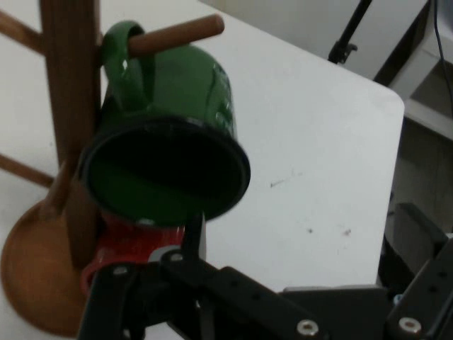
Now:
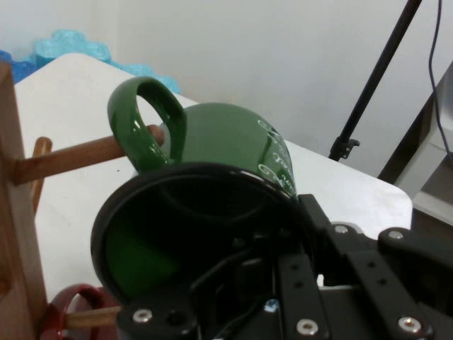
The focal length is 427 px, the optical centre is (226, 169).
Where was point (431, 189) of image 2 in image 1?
[421, 97]
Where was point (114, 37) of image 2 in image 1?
out of view
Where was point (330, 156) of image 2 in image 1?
[329, 59]
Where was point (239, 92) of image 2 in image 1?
out of view
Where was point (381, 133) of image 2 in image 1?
[378, 38]
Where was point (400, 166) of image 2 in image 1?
[392, 73]
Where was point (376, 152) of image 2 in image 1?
[370, 58]
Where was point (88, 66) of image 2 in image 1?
out of view
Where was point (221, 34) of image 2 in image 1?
out of view
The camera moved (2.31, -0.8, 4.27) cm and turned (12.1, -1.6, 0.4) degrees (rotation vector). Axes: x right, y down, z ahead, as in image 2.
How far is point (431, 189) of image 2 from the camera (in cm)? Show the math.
Same point in image 1: (421, 97)
Lens distortion: small
Corrected for the turn = (421, 97) rotated by (-12.1, 1.6, -0.4) degrees = (433, 186)
Shift in y = 186 - 189 = -3 px, too small to triangulate
Depth ≈ 127.7 cm
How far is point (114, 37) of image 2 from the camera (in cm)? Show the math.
Same point in image 1: out of view, so can't triangulate
Depth ≈ 113.5 cm
